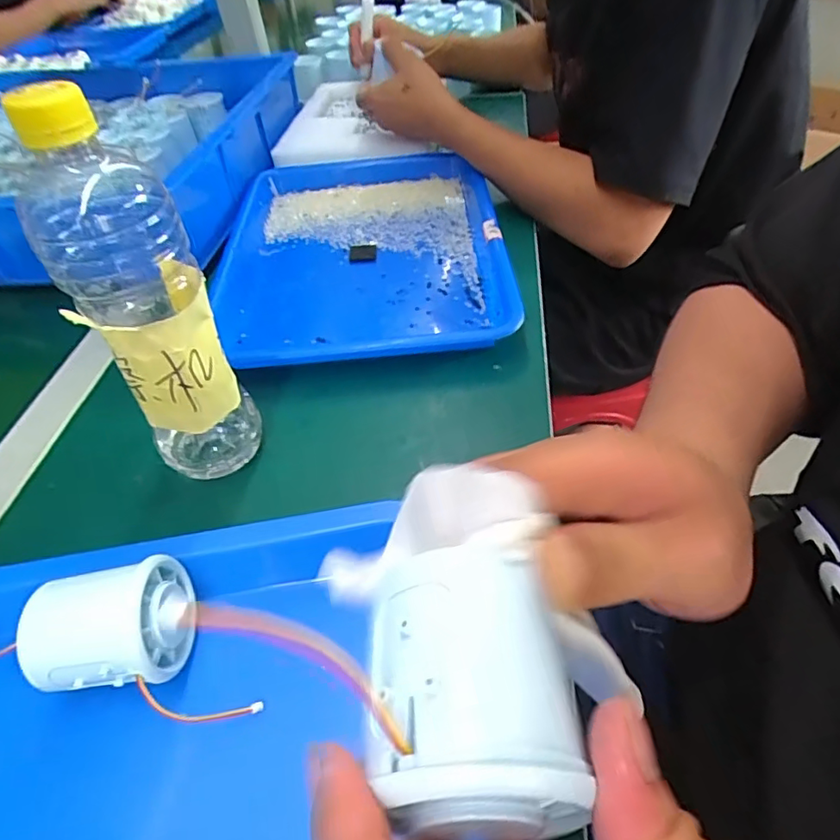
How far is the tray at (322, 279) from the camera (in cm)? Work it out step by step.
Endpoints: (210, 292), (512, 265)
Physical size ≈ 29.0 cm
Apparent size = sqrt((512 - 210)^2 + (292 - 265)^2) = 303 px
Focal length ≈ 550 px
Distance from the camera = focal length * physical size / apparent size = 550 * 29.0 / 303 = 52.6 cm
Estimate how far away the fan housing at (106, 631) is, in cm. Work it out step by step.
Endpoints: (16, 627), (195, 627)
Physical size ≈ 8.6 cm
Apparent size = 195 - 16 = 179 px
Distance from the camera = focal length * physical size / apparent size = 550 * 8.6 / 179 = 26.4 cm
